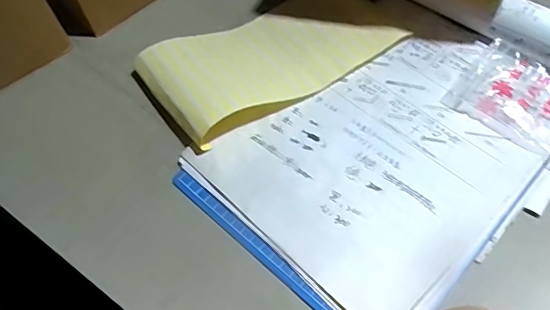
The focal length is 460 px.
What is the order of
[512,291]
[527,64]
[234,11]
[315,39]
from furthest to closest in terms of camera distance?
[234,11] > [315,39] > [527,64] > [512,291]

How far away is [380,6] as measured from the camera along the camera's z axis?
44.1cm

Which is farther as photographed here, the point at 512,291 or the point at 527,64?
the point at 527,64

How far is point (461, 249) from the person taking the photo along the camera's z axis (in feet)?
0.99

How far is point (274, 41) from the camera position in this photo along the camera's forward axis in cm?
42.9

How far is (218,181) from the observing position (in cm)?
35.9

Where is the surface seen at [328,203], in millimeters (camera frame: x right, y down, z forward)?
(40, 36, 334)

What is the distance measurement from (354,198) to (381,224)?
0.03 m

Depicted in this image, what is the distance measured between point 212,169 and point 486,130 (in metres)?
0.22

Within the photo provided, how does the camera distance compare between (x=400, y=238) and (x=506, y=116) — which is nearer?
(x=400, y=238)

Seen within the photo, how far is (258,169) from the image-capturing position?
356 mm

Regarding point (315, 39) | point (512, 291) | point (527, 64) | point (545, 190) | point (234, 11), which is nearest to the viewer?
point (512, 291)

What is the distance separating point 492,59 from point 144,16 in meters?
0.33

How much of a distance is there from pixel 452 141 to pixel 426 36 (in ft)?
0.38

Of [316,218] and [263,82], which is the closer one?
[316,218]

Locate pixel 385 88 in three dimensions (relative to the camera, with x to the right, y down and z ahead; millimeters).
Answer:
(95, -57, 387)

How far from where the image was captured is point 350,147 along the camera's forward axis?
1.175 ft

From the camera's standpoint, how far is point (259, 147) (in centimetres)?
36.9

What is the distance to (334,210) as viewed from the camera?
13.00 inches

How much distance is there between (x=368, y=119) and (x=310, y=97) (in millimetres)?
54

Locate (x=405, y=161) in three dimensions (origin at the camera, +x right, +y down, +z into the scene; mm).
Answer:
(101, 5, 345)

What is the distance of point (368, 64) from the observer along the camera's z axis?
404 mm

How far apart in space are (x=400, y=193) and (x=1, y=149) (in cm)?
39.7
